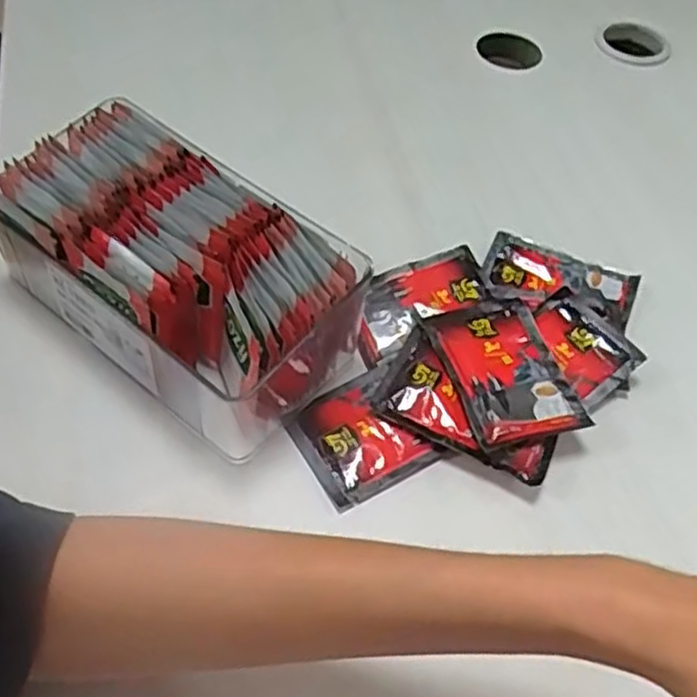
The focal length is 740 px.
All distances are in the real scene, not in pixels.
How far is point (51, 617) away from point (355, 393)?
213 mm

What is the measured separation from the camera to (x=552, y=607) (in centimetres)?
23.3

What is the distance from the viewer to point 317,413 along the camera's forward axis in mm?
426

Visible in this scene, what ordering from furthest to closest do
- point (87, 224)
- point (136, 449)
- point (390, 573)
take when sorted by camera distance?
point (136, 449)
point (87, 224)
point (390, 573)

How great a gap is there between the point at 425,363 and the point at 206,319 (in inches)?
5.08

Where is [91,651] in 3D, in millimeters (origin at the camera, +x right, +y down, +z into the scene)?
(-97, 114, 276)

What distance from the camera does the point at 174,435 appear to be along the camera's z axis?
419mm

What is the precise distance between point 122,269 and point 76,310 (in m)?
0.05

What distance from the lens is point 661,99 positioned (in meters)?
0.64

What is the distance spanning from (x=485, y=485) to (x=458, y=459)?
21 mm

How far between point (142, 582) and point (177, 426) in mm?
156

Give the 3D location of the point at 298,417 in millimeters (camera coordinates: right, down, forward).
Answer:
(-29, 40, 428)

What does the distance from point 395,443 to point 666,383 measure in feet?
0.61

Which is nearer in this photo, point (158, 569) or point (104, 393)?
point (158, 569)

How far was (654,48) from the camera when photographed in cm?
69.7

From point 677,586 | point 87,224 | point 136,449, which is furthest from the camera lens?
point 136,449

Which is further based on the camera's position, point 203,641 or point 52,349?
point 52,349

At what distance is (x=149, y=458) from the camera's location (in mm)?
427

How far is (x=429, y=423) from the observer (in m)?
0.42

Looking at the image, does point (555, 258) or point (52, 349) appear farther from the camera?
point (555, 258)

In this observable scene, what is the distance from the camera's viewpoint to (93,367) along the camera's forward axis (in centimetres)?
44.1

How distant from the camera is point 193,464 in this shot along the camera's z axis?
16.29 inches

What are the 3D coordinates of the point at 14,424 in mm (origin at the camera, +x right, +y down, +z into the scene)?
(-213, 49, 467)
